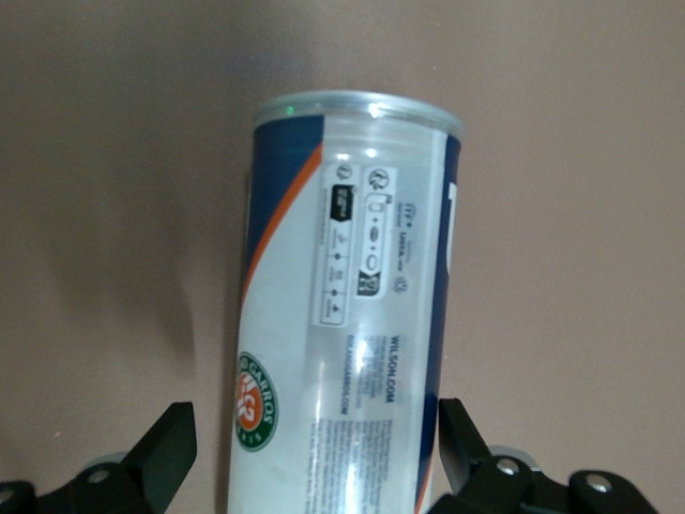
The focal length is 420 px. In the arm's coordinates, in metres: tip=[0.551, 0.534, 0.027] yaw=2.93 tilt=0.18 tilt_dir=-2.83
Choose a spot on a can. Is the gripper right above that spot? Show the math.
Can: at (347, 320)
Where the gripper would land: (317, 409)
Gap right in the picture ≈ 0.005 m
Gap up in the picture ≈ 0.043 m
Picture right, in the arm's axes = (cos(yaw), sin(yaw)) = (cos(2.93), sin(2.93)) = (-0.978, 0.210)
Picture up, in the arm's axes = (-sin(yaw), cos(yaw)) = (-0.210, -0.978)
Move = gap right · picture right + gap up · picture up = 0.005 · (-0.978, 0.210) + 0.043 · (-0.210, -0.978) = (-0.014, -0.041) m
Target = tip + move = (0.551, 0.534) + (-0.014, -0.041) = (0.537, 0.493) m
Length of the move = √((-0.014)² + (-0.041)²) = 0.043 m
Lined up (within 0.02 m)? 0.043 ≥ 0.02, so no
